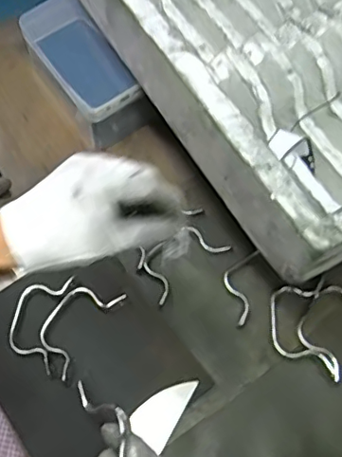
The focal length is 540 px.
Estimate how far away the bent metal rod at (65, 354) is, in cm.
54.0
